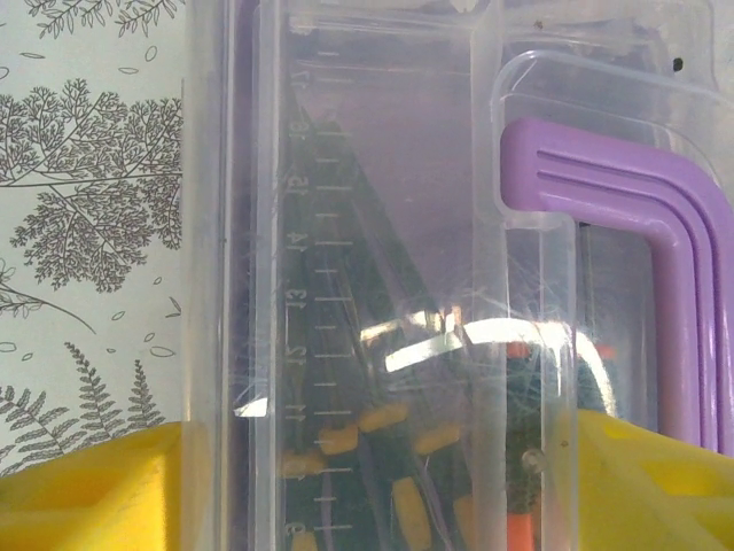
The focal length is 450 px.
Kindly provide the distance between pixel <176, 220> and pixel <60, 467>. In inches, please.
Close to 5.5 in.
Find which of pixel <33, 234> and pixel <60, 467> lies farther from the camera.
That would be pixel <33, 234>.
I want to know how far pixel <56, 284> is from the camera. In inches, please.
Roughly 7.3 in from the viewpoint.
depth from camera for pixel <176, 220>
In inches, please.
About 7.7 in.
